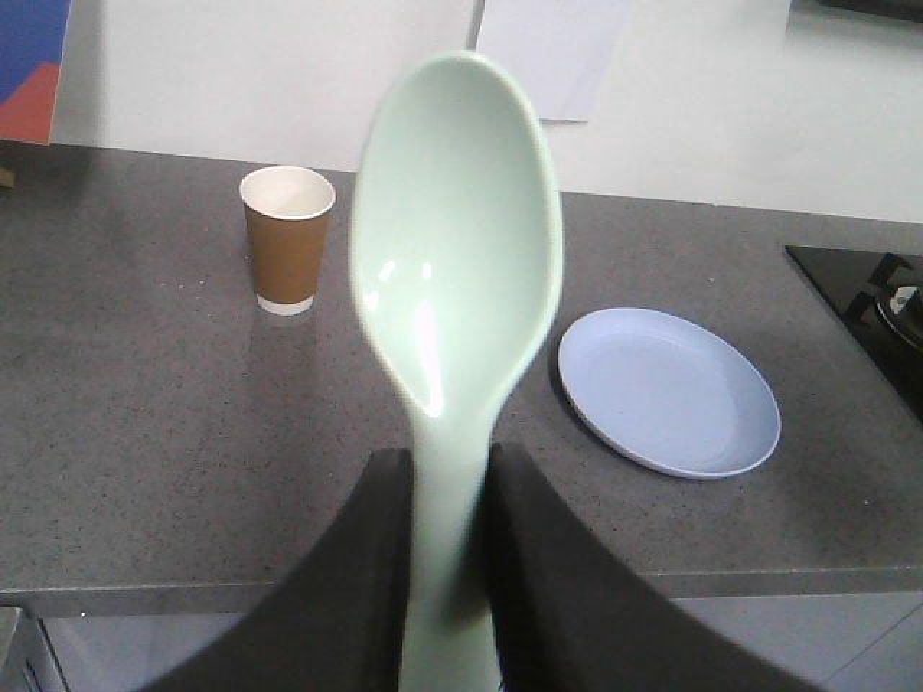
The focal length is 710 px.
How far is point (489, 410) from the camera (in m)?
0.12
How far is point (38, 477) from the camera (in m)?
0.55
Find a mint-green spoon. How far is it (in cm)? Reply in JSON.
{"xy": [456, 244], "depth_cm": 13.1}
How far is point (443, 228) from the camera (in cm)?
13.2
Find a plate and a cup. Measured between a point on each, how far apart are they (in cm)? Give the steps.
Plate: pixel (661, 388), depth ~ 72.5 cm
Cup: pixel (290, 201), depth ~ 71.3 cm
Gap across the image ~ 42.2 cm
Depth gap = 72.5 - 71.3 = 1.2 cm
Total distance = sqrt(gap across the image**2 + depth gap**2) = sqrt(42.2**2 + 1.2**2) = 42.2 cm
